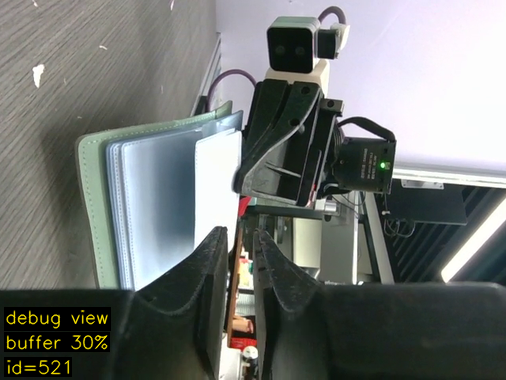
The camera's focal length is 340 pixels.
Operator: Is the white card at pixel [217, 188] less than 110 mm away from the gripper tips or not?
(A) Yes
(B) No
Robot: (A) Yes
